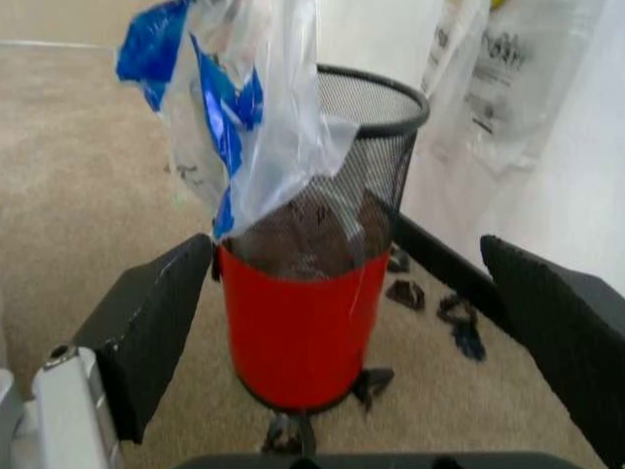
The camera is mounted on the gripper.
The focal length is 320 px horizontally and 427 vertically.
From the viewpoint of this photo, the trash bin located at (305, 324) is 12.7 inches away.
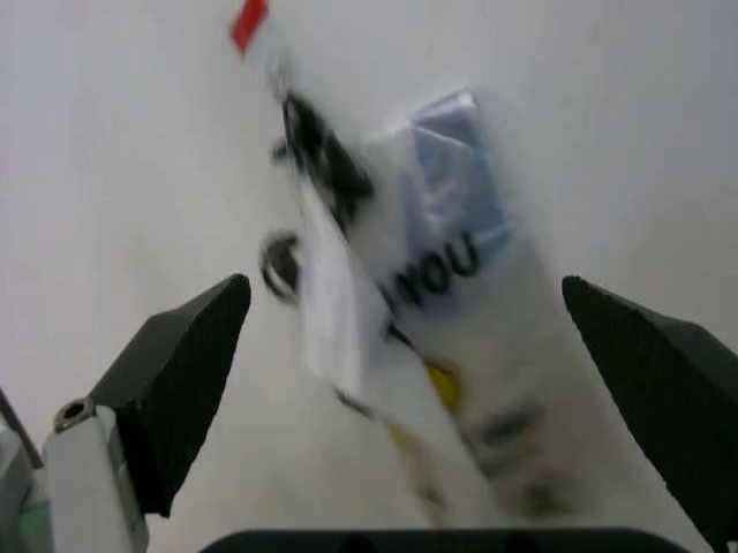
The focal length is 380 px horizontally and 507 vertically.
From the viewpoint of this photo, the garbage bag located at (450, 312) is 14.5 inches away.
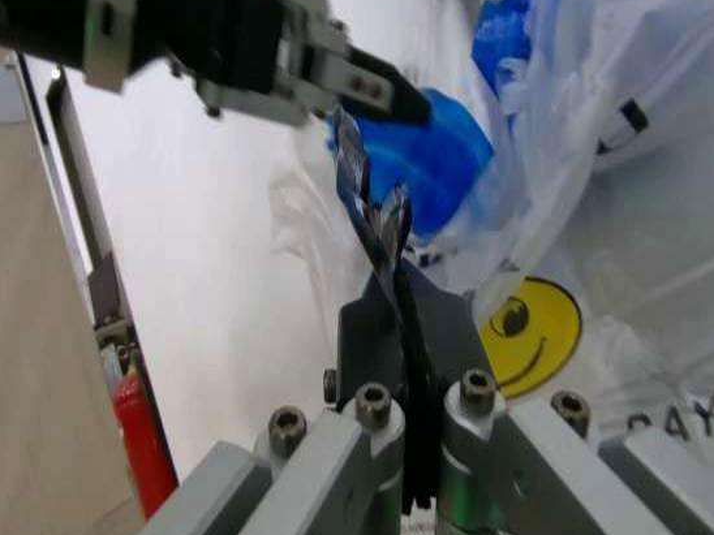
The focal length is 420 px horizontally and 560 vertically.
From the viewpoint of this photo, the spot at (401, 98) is 8.5 inches away.
